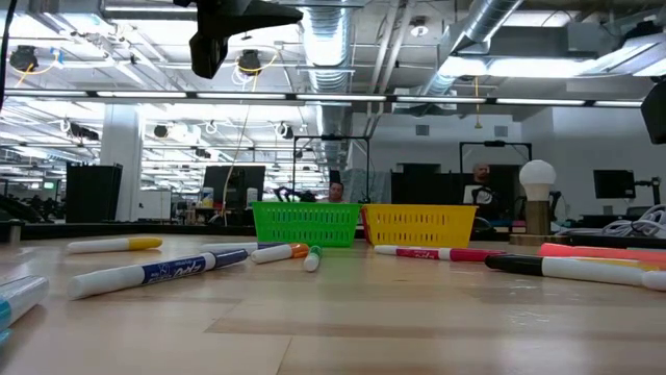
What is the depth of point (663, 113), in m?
0.228
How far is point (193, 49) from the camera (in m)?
0.307
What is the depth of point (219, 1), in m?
0.299
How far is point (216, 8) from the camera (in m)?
0.291
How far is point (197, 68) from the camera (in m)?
0.322
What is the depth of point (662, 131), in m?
0.237
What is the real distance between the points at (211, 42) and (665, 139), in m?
0.387
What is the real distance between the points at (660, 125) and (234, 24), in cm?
33.0
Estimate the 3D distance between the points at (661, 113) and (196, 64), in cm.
36.8
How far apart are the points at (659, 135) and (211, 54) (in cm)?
36.1
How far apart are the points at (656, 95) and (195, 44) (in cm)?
35.7
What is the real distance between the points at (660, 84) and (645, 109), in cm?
2.8
